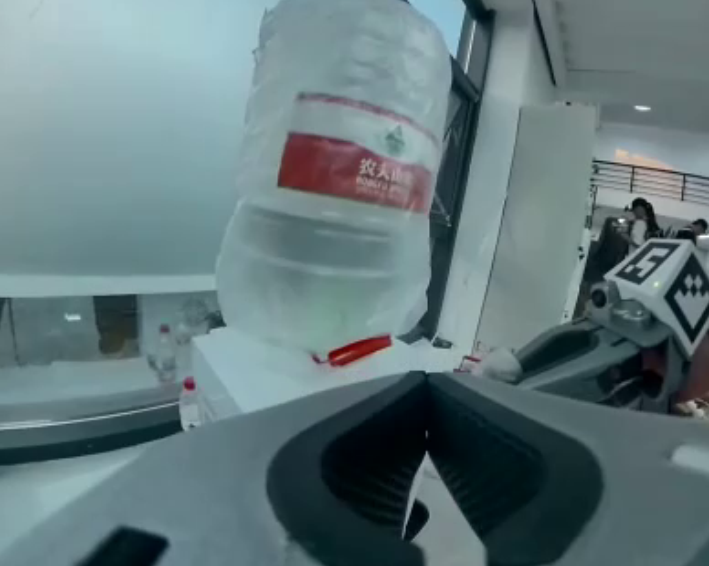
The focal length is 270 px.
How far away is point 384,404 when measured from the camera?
0.083 metres

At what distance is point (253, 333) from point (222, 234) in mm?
535

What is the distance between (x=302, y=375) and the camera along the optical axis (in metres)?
0.347

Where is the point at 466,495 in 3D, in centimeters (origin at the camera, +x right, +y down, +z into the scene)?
(3.4, 7.5, 8.0)

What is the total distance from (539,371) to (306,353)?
267 millimetres

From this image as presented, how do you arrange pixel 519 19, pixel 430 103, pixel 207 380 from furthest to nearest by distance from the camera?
1. pixel 519 19
2. pixel 207 380
3. pixel 430 103

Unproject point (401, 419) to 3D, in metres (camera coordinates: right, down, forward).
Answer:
(0.014, 0.045, 0.088)

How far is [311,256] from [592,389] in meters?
0.269

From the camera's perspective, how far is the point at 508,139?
123.5 centimetres

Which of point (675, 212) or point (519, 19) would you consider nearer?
point (519, 19)

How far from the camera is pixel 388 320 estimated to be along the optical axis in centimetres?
35.1

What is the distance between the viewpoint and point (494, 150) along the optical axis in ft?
4.272

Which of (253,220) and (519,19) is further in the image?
(519,19)

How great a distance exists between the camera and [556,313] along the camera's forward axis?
1.164 meters

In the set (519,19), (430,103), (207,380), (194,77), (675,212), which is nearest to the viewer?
(430,103)

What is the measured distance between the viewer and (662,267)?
5.03 inches

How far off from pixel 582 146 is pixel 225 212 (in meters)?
1.581

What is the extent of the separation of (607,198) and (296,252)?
325.61 inches

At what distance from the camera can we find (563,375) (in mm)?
156

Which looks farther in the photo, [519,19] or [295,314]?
[519,19]

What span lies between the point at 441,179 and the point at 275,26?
1463 mm

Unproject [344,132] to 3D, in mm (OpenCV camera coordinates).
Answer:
(-15, -144, 246)

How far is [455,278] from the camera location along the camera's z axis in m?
1.531
